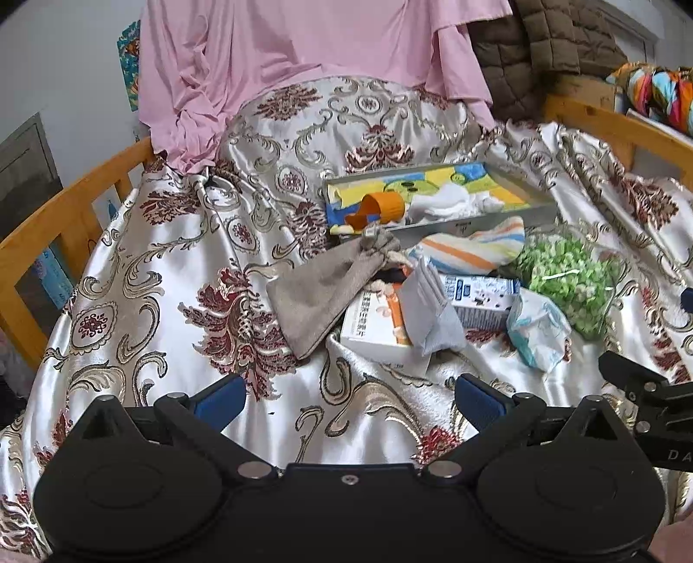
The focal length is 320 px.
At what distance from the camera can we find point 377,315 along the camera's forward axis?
0.283m

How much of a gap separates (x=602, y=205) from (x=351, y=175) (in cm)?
47.5

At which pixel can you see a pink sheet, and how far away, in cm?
[302, 56], 81.4 cm

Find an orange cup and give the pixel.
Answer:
[383,208]

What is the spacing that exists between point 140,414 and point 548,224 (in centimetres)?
54.5

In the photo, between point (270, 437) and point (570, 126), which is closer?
point (270, 437)

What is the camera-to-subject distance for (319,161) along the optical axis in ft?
2.008

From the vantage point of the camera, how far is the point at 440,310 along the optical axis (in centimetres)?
26.3

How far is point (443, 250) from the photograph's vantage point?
1.171ft

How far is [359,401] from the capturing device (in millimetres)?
202

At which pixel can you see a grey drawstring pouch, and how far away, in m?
[322, 285], 0.305 m

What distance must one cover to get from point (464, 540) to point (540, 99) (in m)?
1.010

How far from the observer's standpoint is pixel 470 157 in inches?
25.46

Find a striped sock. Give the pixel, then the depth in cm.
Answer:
(472, 247), 34.8 cm

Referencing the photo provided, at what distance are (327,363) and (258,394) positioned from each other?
65 millimetres

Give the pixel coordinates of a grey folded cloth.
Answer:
(426,303)

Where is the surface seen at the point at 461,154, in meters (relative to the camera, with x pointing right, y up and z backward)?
(0.265, 0.345, -0.686)

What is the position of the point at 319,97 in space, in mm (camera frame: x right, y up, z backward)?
(-75, 486, -671)

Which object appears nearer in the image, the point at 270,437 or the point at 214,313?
the point at 270,437

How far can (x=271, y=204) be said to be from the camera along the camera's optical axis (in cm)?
52.3

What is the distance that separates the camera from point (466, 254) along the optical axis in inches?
13.51

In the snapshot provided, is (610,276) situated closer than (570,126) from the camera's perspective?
Yes

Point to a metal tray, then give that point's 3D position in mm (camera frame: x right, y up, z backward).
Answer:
[490, 217], at (194, 114, -413)
